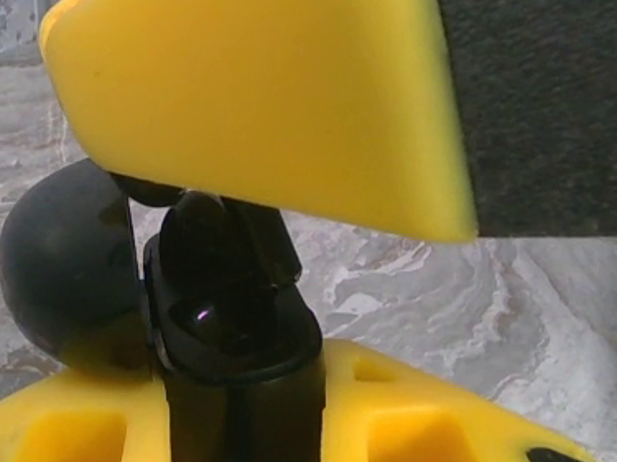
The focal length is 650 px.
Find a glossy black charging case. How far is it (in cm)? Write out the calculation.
Pixel: (231, 352)
Edge pixels: (159, 366), (321, 337)
Apparent size = √((321 - 159)² + (366 - 337)²) = 165 px
Real size ≈ 1.9 cm
Depth = focal length · real size / apparent size = 650 · 1.9 / 165 = 7.5 cm
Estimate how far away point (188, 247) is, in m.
0.085
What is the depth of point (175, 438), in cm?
7.4
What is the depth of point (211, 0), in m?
0.052
